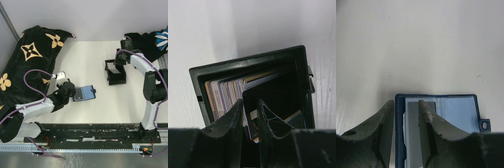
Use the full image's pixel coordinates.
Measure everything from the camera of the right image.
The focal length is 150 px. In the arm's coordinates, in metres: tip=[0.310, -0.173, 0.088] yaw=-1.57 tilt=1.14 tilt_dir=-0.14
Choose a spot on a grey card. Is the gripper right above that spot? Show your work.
Grey card: at (413, 133)
Spot straight below the gripper: (391, 108)
Gap right in the image ~ 0.024 m
Gap up in the image ~ -0.032 m
Image right, in the arm's axes = (cos(yaw), sin(yaw)) = (cos(-1.57), sin(-1.57)) = (0.001, -1.000)
Image up, in the arm's axes = (-sin(yaw), cos(yaw)) = (1.000, 0.001)
Move = gap right * image right + gap up * image up = 0.024 * (0.001, -1.000) + (-0.032) * (1.000, 0.001) = (-0.032, -0.024) m
Target = tip + move = (0.310, -0.173) + (-0.032, -0.024) = (0.278, -0.197) m
Distance to move = sqrt((-0.032)**2 + (-0.024)**2) = 0.040 m
Lined up (within 0.02 m)? 0.040 >= 0.02, so no
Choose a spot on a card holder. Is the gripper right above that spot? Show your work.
Card holder: at (456, 110)
Spot straight below the gripper: (391, 108)
Gap right in the image ~ 0.103 m
Gap up in the image ~ -0.001 m
Image right, in the arm's axes = (cos(yaw), sin(yaw)) = (cos(-1.57), sin(-1.57)) = (0.001, -1.000)
Image up, in the arm's axes = (-sin(yaw), cos(yaw)) = (1.000, 0.001)
Move = gap right * image right + gap up * image up = 0.103 * (0.001, -1.000) + (-0.001) * (1.000, 0.001) = (-0.001, -0.103) m
Target = tip + move = (0.310, -0.173) + (-0.001, -0.103) = (0.309, -0.276) m
Distance to move = sqrt((-0.001)**2 + (-0.103)**2) = 0.103 m
Lined up (within 0.02 m)? 0.103 >= 0.02, so no
